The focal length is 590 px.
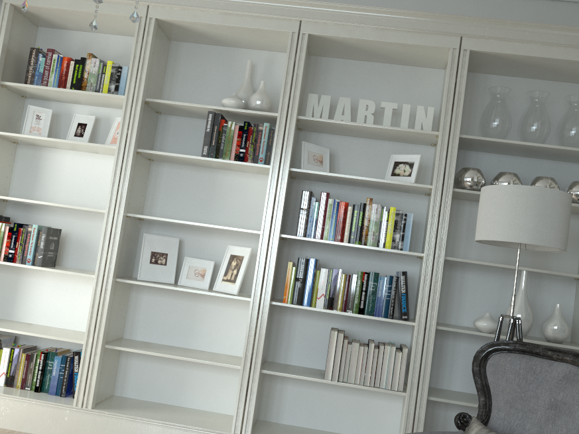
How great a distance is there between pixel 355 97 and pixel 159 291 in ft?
6.04

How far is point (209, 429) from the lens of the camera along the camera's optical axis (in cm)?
345

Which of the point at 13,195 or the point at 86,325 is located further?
the point at 13,195

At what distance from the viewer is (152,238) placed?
3.82 meters

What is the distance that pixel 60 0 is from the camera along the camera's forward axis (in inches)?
149

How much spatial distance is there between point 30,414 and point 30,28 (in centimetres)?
257

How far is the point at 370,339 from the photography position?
3.62 metres

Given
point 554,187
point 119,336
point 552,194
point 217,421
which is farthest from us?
point 119,336

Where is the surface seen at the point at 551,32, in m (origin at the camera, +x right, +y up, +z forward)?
(1.53, 1.08, 3.42)

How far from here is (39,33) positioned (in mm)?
4204

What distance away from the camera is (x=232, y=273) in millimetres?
3693

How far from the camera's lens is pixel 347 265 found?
382 centimetres

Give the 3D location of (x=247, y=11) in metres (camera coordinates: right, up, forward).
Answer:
(-0.26, 1.26, 3.63)

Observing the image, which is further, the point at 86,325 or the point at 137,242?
the point at 137,242

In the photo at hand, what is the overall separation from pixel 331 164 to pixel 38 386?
2.34 metres

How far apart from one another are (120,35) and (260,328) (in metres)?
2.28

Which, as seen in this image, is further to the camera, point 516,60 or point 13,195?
point 13,195

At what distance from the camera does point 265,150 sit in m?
3.62

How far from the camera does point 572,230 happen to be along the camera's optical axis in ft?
12.1

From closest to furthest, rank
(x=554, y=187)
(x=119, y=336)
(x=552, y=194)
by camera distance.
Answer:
1. (x=552, y=194)
2. (x=554, y=187)
3. (x=119, y=336)

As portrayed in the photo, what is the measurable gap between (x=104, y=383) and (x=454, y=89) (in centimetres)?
284

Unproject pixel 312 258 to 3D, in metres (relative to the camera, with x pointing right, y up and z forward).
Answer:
(0.14, -0.25, 3.55)

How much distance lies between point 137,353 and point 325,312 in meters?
1.28
